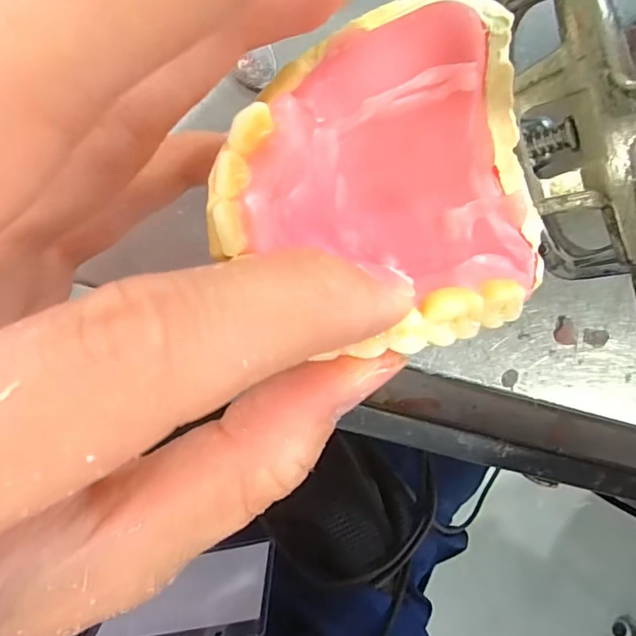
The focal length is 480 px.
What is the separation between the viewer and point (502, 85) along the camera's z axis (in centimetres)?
8.6

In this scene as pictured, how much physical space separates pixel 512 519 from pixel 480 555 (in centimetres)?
12.4

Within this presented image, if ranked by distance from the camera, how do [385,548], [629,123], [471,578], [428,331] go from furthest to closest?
[471,578] → [385,548] → [629,123] → [428,331]

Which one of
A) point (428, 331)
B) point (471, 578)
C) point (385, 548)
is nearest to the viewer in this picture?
point (428, 331)

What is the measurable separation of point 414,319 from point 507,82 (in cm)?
4.6

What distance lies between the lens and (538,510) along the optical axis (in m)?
1.209

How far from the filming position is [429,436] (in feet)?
0.820

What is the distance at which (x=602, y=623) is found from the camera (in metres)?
1.286

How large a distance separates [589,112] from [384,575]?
1.125 ft

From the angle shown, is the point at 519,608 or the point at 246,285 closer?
the point at 246,285

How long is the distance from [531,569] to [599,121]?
4.607 ft

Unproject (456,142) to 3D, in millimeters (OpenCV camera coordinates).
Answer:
(25, -32, 90)

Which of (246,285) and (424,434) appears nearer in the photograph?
(246,285)

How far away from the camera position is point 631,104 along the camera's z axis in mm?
103

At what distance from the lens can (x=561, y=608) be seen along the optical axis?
4.185 feet

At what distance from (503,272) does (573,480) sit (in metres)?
0.222

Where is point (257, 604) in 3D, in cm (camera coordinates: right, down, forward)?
(-3.3, 15.6, 26.3)

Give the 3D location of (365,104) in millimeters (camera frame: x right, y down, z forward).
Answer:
(8, -36, 80)

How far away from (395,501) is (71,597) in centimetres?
38.9

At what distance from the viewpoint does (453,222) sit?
94 millimetres

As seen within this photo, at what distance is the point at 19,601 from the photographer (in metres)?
0.070

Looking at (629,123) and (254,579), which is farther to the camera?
(254,579)

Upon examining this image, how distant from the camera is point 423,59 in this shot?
0.080 m
